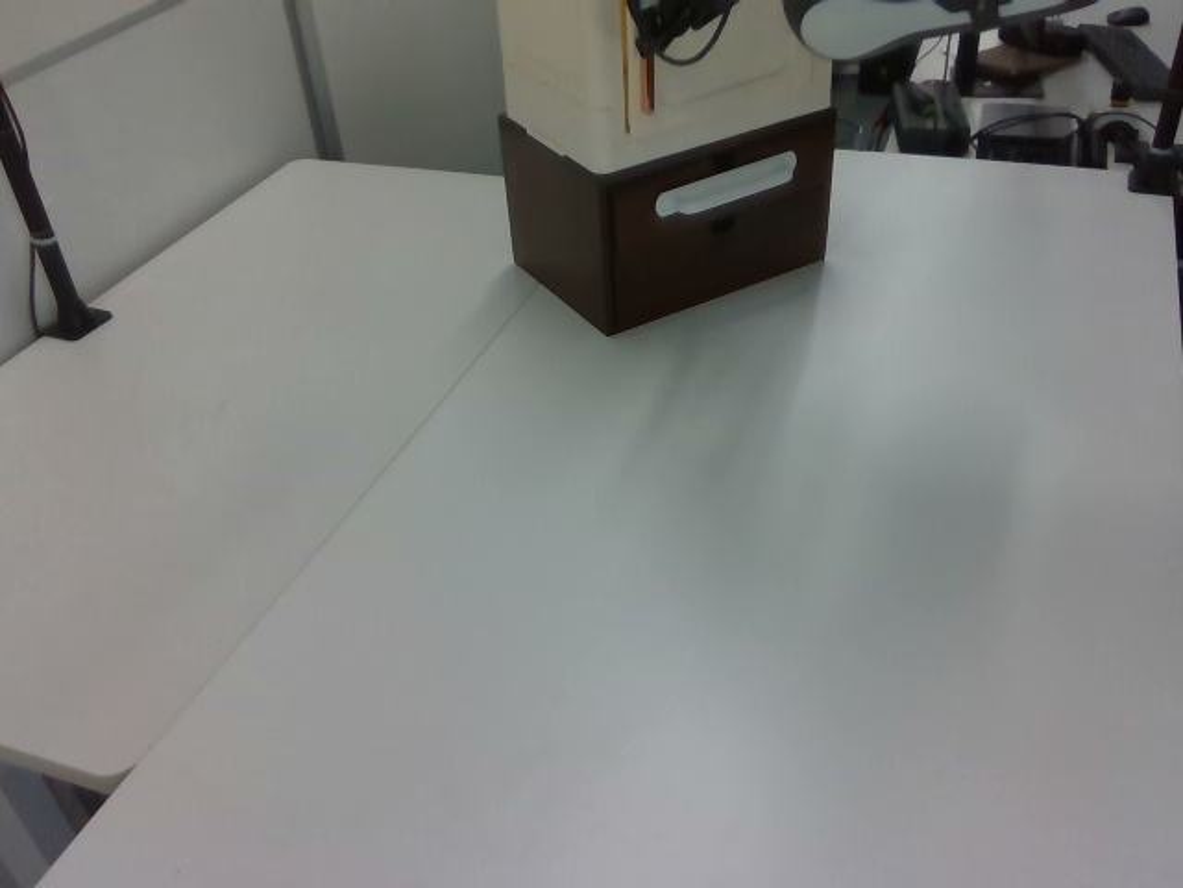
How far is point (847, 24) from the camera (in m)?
0.923
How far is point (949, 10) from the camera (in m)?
0.900
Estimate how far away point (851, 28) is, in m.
0.925
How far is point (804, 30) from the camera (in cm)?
94.4
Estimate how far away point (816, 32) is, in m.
0.938
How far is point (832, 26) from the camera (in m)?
0.927
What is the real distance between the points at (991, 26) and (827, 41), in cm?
13.0
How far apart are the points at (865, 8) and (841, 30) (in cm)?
2.6
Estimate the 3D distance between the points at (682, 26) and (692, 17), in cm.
2.1
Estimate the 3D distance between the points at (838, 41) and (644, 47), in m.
0.305
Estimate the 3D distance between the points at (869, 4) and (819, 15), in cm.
4.0
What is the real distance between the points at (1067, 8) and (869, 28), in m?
0.151
